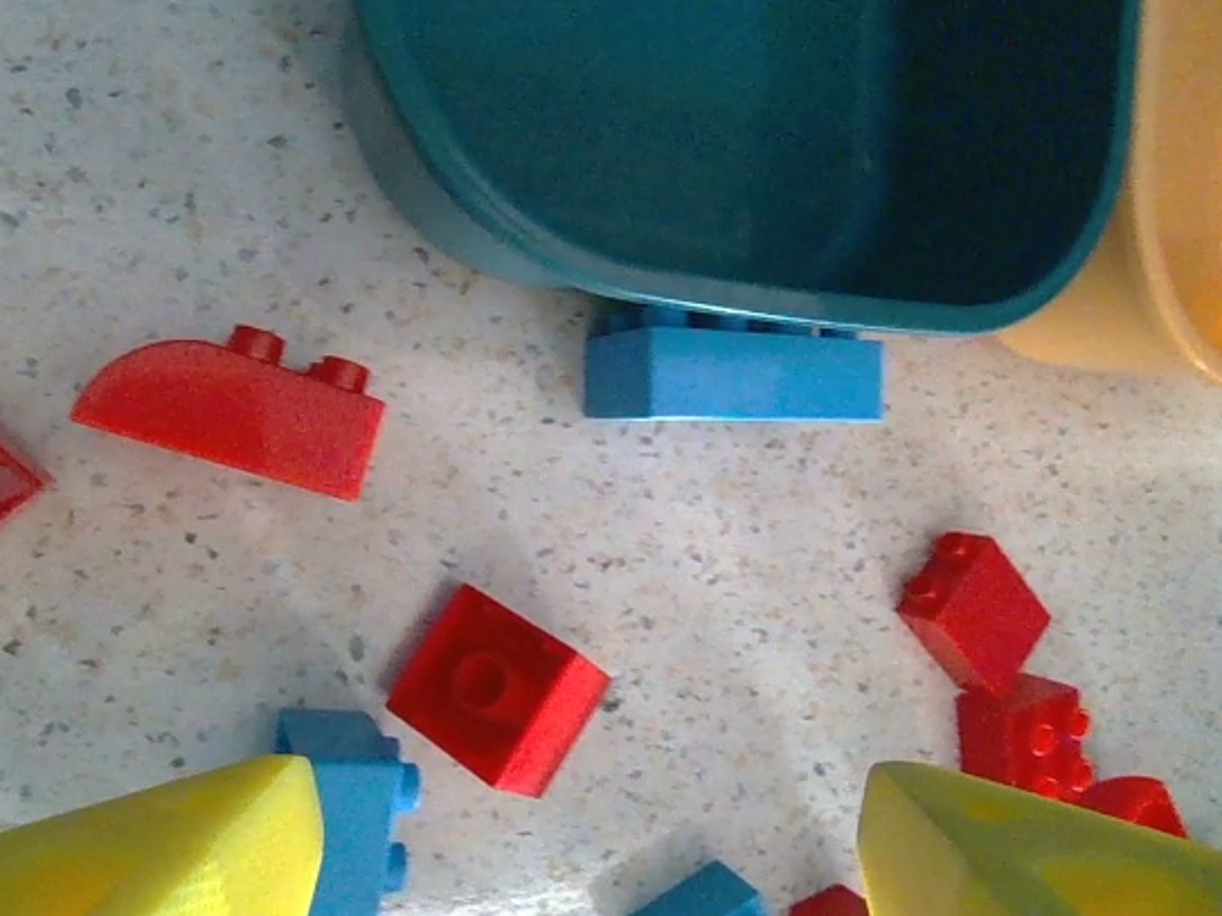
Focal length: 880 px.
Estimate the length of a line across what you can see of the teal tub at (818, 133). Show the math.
True size ≈ 16.0 cm
Edge pixels: (358, 138), (1126, 138)
Apparent size = 1126 − 358 = 768 px
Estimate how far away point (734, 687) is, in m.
0.23
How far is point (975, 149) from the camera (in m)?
0.21
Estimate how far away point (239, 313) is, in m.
0.17
